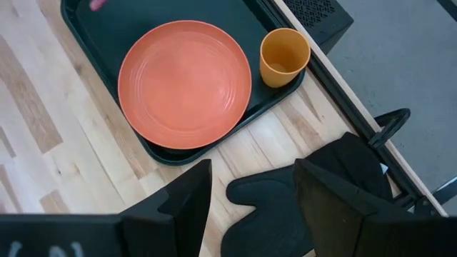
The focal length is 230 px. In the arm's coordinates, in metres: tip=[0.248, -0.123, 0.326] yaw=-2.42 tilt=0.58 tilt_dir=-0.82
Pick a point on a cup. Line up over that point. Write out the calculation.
Cup: pixel (284, 46)
Going straight down, the gripper lands at: (240, 178)
Gap right in the picture ≈ 0.079 m
Gap up in the picture ≈ 0.229 m
Picture right, in the arm's axes = (cos(yaw), sin(yaw)) = (cos(-2.42), sin(-2.42)) = (-0.751, -0.661)
Picture up, in the arm's axes = (-sin(yaw), cos(yaw)) = (0.661, -0.751)
Move = gap right × picture right + gap up × picture up = 0.079 × (-0.751, -0.661) + 0.229 × (0.661, -0.751) = (0.092, -0.224) m
Goal = tip + move = (0.248, -0.123) + (0.092, -0.224) = (0.340, -0.347) m
Length of the move = √(0.092² + (-0.224)²) = 0.242 m
Lined up before moving (within 0.02 m)? 0.242 ≥ 0.02, so no
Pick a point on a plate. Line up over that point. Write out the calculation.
Plate: pixel (184, 88)
Going straight down, the gripper lands at: (240, 178)
Gap right in the picture ≈ -0.111 m
Gap up in the picture ≈ 0.176 m
Picture right, in the arm's axes = (cos(yaw), sin(yaw)) = (cos(-2.42), sin(-2.42)) = (-0.751, -0.661)
Picture up, in the arm's axes = (-sin(yaw), cos(yaw)) = (0.661, -0.751)
Move = gap right × picture right + gap up × picture up = -0.111 × (-0.751, -0.661) + 0.176 × (0.661, -0.751) = (0.200, -0.059) m
Goal = tip + move = (0.248, -0.123) + (0.200, -0.059) = (0.448, -0.182) m
Length of the move = √(0.200² + (-0.059)²) = 0.209 m
Lined up before moving (within 0.02 m)? 0.209 ≥ 0.02, so no
